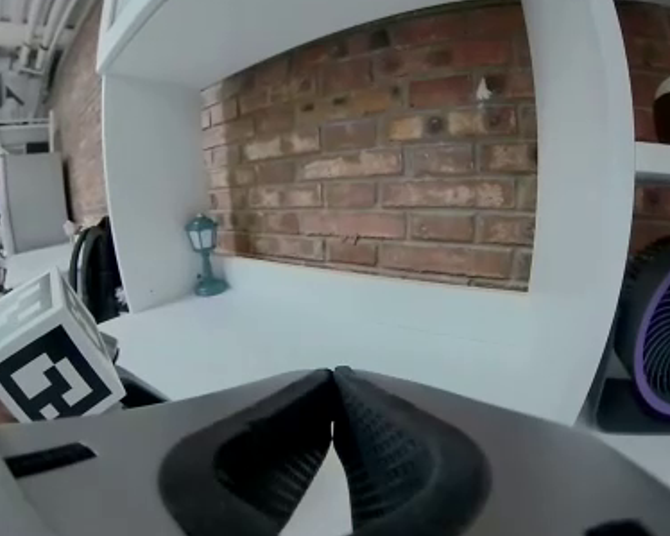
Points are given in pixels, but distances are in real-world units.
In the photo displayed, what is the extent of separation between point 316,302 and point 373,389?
46.1 centimetres

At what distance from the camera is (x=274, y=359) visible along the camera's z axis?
0.41 metres

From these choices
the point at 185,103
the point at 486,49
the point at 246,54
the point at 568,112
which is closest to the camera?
the point at 568,112

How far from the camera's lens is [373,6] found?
0.30 m

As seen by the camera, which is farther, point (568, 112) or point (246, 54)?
point (246, 54)

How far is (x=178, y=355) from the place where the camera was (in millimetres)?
413

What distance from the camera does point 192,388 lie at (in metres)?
0.34

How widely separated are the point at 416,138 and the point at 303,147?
0.25 metres

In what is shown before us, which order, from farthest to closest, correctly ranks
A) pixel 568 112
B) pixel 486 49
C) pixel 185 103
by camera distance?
pixel 185 103 → pixel 486 49 → pixel 568 112

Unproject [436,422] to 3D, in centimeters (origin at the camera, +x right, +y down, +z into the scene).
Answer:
(2.8, 4.3, 7.0)

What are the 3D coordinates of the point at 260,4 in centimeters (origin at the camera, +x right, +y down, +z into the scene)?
(-10.9, -38.0, 27.8)

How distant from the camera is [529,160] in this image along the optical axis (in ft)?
1.21

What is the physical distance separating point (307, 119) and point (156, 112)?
0.36 meters

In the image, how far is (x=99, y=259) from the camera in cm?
77.5

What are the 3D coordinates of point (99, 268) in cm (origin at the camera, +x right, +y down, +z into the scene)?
(-82.9, 2.4, 77.9)

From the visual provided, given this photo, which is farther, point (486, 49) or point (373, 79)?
point (373, 79)

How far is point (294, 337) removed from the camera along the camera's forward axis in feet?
1.53

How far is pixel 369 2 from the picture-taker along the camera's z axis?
289 mm

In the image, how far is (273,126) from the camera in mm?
584

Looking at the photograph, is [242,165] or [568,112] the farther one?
[242,165]

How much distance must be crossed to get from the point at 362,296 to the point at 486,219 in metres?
0.26

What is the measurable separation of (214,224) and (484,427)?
0.66 meters

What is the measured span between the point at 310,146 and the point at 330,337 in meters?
0.40
